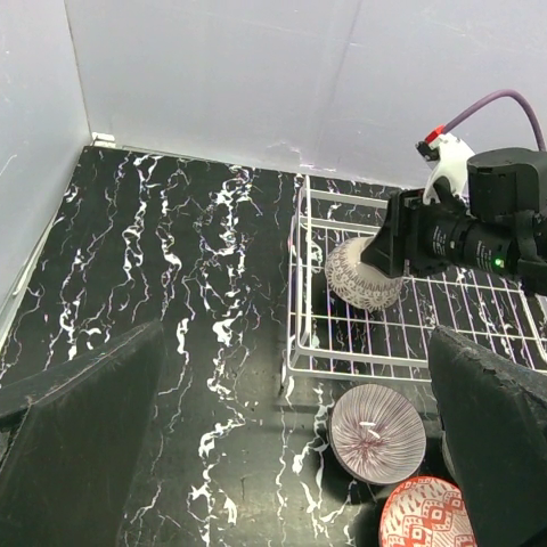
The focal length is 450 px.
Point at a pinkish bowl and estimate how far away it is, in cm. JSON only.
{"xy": [376, 432], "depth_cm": 53.8}
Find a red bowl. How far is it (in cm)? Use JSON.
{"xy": [429, 519], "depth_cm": 48.9}
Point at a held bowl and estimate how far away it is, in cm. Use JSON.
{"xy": [360, 279], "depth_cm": 58.9}
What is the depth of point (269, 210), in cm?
75.4
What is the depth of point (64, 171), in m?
0.70
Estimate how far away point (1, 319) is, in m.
0.55
